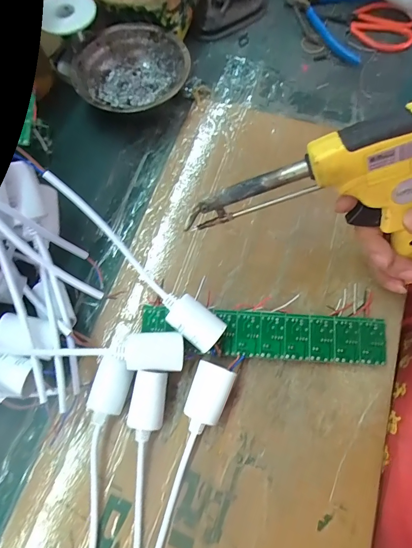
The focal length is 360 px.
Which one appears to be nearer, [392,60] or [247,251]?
[247,251]

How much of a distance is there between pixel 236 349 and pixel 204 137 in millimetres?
235

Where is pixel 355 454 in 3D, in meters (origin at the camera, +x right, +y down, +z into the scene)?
(0.120, 0.145, 0.287)

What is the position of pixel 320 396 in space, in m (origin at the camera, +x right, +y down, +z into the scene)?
(0.096, 0.103, 0.301)

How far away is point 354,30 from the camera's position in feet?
1.442

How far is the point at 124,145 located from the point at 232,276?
0.632ft

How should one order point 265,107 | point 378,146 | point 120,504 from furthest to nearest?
point 265,107, point 120,504, point 378,146

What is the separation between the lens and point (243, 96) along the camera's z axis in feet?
1.365

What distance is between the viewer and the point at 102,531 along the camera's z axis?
0.890ft

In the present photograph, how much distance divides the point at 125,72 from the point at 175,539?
45.4 cm

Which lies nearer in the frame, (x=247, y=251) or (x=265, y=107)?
(x=247, y=251)

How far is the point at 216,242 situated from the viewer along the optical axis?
346 mm

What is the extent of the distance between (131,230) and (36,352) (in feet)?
0.493

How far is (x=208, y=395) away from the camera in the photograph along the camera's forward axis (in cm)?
27.7

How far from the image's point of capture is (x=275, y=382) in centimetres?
30.4

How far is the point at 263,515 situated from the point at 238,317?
15.1 cm

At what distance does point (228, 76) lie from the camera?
427 millimetres

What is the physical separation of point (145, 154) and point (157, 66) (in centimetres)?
12.2

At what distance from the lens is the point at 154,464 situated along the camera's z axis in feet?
0.946

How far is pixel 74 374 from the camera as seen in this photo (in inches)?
11.42

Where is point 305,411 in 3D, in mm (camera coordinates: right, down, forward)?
(83, 115, 299)

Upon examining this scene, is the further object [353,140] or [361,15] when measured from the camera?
[361,15]

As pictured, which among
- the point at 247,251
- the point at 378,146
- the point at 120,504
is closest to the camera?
the point at 378,146
